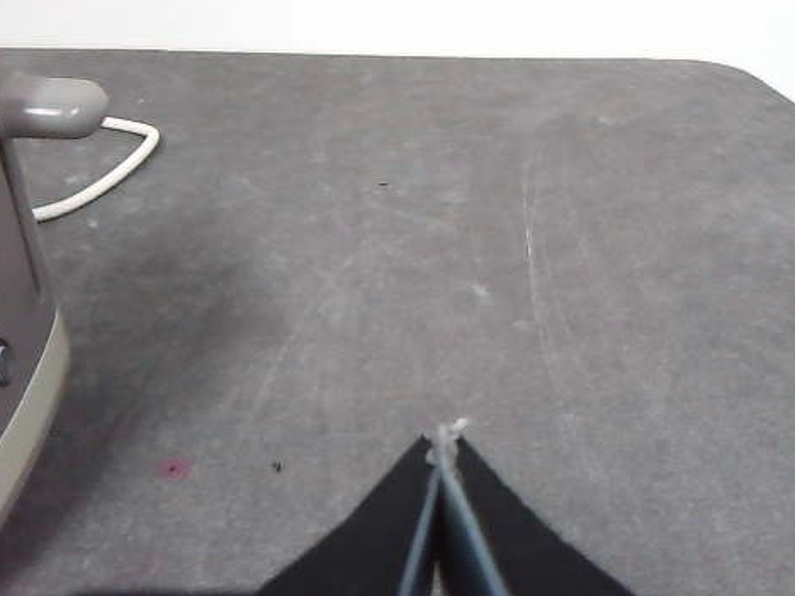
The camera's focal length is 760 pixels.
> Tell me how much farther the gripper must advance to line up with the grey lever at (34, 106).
Around 112 millimetres
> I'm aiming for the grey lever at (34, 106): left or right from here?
Left
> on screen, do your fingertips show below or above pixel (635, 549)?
Above
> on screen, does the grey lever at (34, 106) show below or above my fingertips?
Above
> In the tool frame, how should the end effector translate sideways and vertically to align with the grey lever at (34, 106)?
Left 120 millimetres / up 45 millimetres
